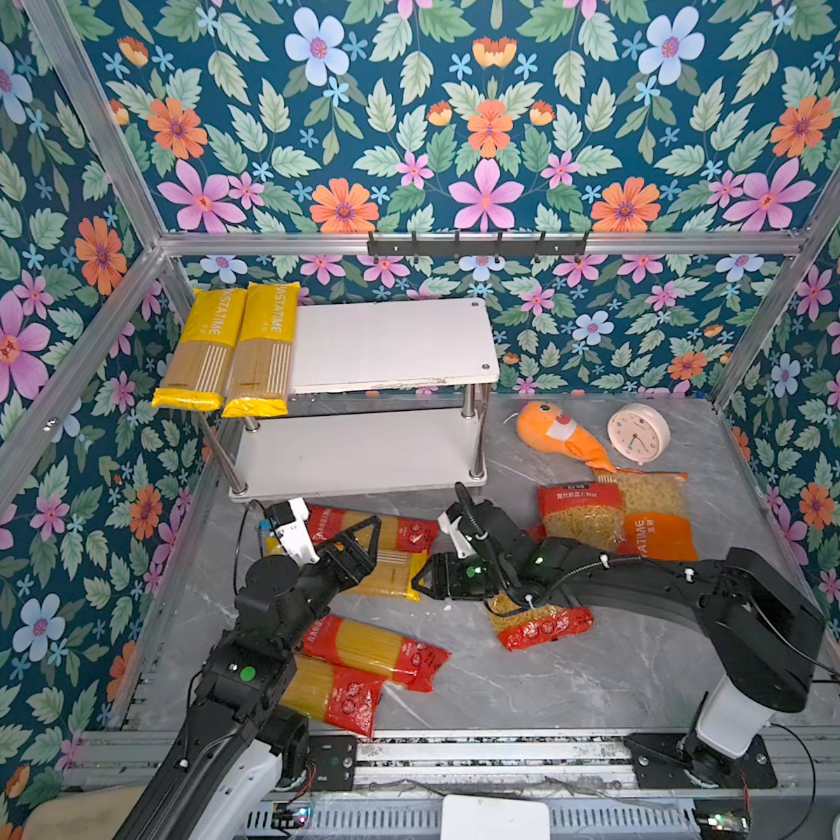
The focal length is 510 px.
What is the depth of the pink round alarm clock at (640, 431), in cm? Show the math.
Physical size ≈ 12.5 cm
Opposite edges: (618, 409), (662, 453)
Apparent size = √((662 − 618)² + (453 − 409)²) = 62 px
Distance from the camera = focal length × physical size / apparent size = 510 × 12.5 / 62 = 102.8 cm
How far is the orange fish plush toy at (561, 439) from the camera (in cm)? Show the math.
Physical size ≈ 21.9 cm
Opposite edges: (520, 406), (602, 472)
Apparent size = √((602 − 520)² + (472 − 406)²) = 105 px
Distance from the camera = focal length × physical size / apparent size = 510 × 21.9 / 105 = 106.4 cm
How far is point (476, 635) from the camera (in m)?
0.880
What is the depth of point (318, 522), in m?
0.989
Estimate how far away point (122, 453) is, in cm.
89.4
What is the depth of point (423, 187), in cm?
88.5
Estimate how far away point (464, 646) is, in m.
0.870
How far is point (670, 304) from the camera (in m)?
1.078
